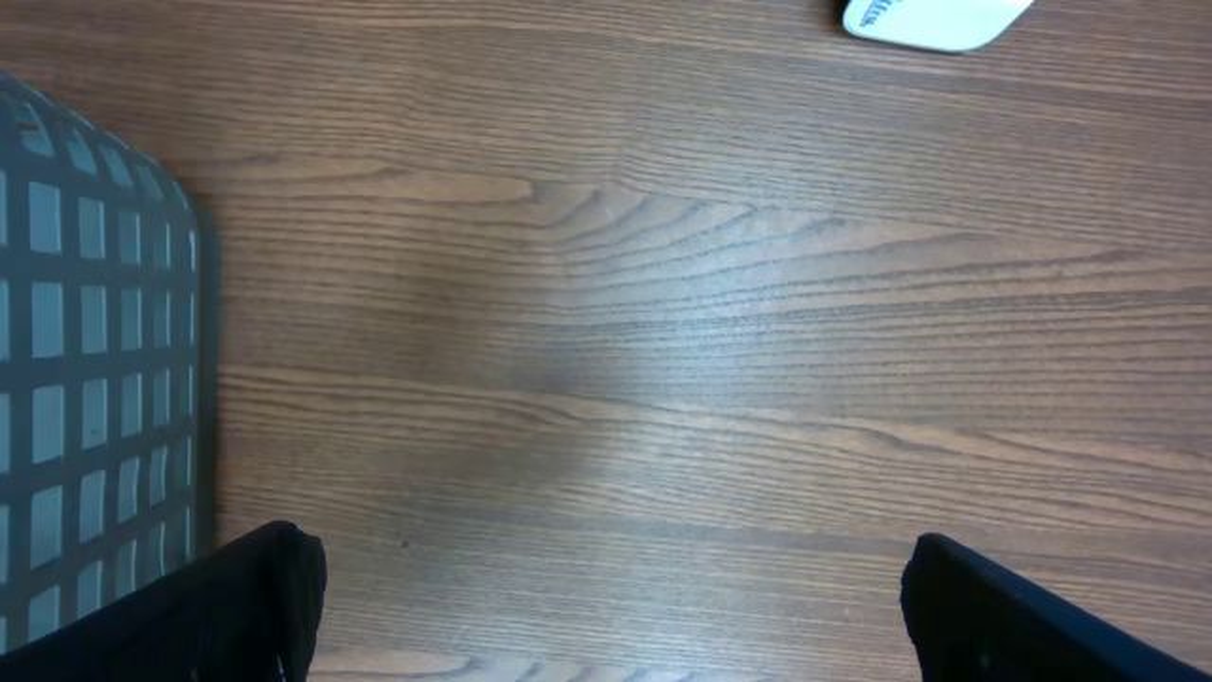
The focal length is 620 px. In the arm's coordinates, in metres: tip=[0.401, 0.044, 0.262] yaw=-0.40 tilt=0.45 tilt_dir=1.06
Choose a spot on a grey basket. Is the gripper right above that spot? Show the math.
Grey basket: at (106, 235)
Spot straight below the gripper: (581, 395)
Offset right in the image ≈ -0.187 m
Offset up in the image ≈ 0.072 m
Image right, in the arm's axes = (cos(yaw), sin(yaw)) = (cos(-0.40), sin(-0.40)) = (0.921, -0.389)
Image up, in the arm's axes = (-sin(yaw), cos(yaw)) = (0.389, 0.921)
Move = offset right * image right + offset up * image up = -0.187 * (0.921, -0.389) + 0.072 * (0.389, 0.921) = (-0.144, 0.139) m
Goal = tip + move = (0.401, 0.044) + (-0.144, 0.139) = (0.257, 0.183) m
Distance to move = sqrt((-0.144)^2 + 0.139^2) = 0.200 m
Lined up (within 0.02 m)? 0.200 >= 0.02, so no
